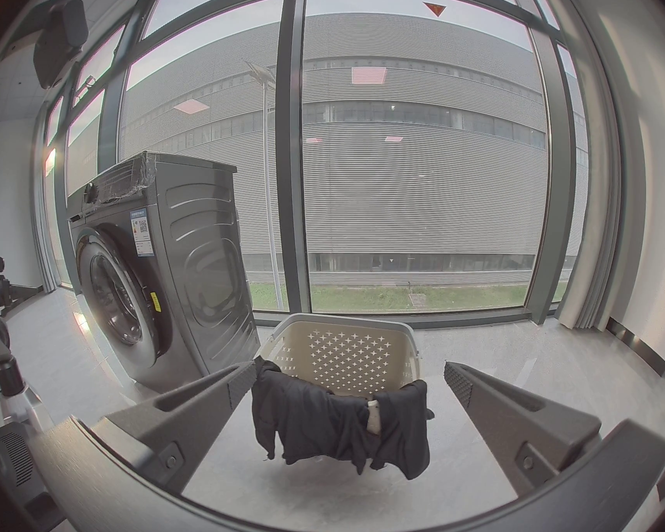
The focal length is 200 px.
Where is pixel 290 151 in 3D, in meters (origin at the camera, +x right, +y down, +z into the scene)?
(-0.174, -0.457, 0.736)

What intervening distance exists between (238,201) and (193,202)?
52.6 cm

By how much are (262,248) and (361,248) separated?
0.516 m

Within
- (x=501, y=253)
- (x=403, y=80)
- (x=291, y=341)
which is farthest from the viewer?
(x=501, y=253)

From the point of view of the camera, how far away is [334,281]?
1069 millimetres

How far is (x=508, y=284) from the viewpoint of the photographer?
0.974 metres

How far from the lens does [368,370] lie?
0.609 meters

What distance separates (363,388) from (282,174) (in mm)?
872

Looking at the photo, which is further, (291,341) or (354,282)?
(354,282)

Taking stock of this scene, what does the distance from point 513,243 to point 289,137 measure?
128.3cm

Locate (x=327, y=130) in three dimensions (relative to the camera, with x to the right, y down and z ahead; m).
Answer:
(-0.032, -0.625, 0.825)

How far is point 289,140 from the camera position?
0.721 meters

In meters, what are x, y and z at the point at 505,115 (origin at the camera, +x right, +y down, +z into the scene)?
(0.887, -0.788, 0.667)

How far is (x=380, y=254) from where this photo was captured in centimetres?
99.8

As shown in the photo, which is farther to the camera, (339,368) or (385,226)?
(385,226)

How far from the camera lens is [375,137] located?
0.813 meters

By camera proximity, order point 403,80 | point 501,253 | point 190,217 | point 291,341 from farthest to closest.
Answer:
1. point 501,253
2. point 403,80
3. point 291,341
4. point 190,217

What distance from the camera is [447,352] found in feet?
2.733

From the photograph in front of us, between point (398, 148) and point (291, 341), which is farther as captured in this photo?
point (398, 148)

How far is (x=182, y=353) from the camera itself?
0.466 metres

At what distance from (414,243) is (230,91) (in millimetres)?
1248

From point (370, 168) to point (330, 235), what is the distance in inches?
14.70

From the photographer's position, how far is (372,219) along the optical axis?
37.17 inches
